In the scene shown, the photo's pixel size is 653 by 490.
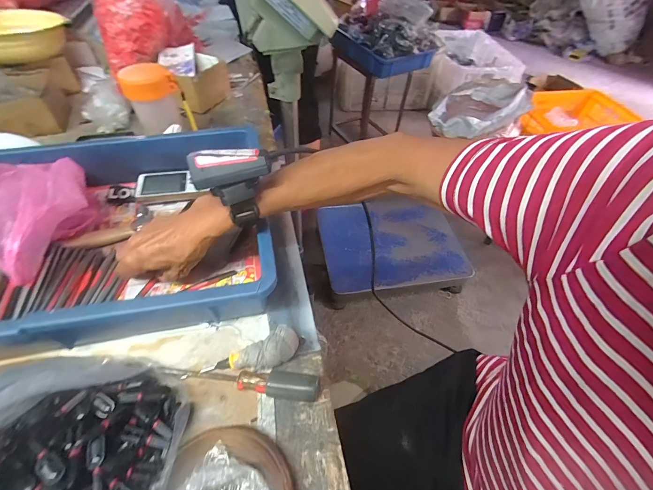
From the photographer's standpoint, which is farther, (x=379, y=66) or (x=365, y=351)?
(x=379, y=66)

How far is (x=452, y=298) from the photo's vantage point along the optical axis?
3.623 ft

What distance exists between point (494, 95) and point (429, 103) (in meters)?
0.714

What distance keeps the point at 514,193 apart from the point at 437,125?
1.186 metres

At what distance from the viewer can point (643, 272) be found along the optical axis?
155 mm

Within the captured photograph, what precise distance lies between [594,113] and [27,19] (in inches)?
88.57

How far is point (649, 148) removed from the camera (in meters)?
0.154

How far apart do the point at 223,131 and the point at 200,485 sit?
415 millimetres

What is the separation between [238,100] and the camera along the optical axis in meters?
0.644

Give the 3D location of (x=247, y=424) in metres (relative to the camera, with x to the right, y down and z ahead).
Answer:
(-0.074, 0.167, 0.284)

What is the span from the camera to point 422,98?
1865mm

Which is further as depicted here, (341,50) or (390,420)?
(341,50)

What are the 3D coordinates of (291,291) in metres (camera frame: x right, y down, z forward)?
(-0.042, 0.055, 0.359)

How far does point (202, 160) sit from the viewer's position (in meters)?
0.263

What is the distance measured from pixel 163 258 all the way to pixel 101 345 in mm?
122

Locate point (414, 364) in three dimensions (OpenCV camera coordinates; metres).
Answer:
(0.271, 0.369, 0.938)

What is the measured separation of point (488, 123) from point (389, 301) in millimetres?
777

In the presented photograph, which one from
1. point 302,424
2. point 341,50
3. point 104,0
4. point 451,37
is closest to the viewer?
point 302,424

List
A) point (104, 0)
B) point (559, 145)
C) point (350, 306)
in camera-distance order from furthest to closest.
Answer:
point (350, 306) → point (104, 0) → point (559, 145)

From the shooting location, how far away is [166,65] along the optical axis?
0.635m

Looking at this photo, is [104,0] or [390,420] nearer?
[390,420]

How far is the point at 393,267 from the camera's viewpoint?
1035 mm

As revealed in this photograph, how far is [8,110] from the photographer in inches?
20.44
